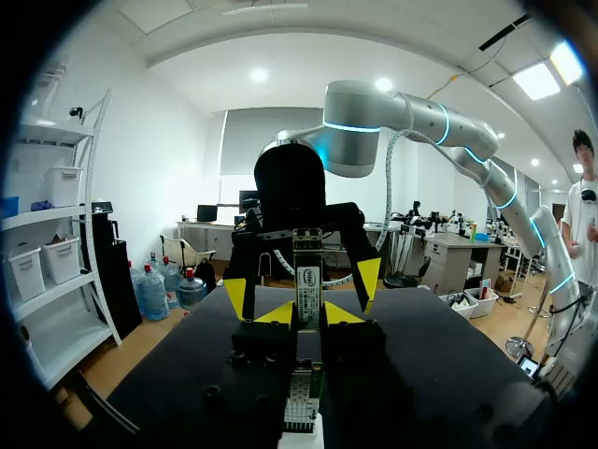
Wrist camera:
1. what is distance of the optical module at pixel (306, 267) to the camera
Tell me briefly.
0.10 m from the camera.
2. Depth estimate for the spot at (271, 103), please. Tell me briefly.
Maybe 2.60 m.
3. How far from the camera would you say the spot at (232, 329) is? Tell me briefly.
It's roughly 0.35 m from the lens.
4. How far does the spot at (275, 101) sit from the optical module at pixel (306, 267)? Tell me briefly.
I get 3.18 m.
5. How much is the distance from the spot at (223, 142) to the spot at (232, 329)? Tell me briefly.
I'd say 3.21 m.
6. Work out how far the spot at (221, 347) is from the camera's viewpoint. Tell me briefly.
Somewhere near 0.29 m.
7. The spot at (177, 124) closer than the spot at (223, 142)? (yes/no)
yes
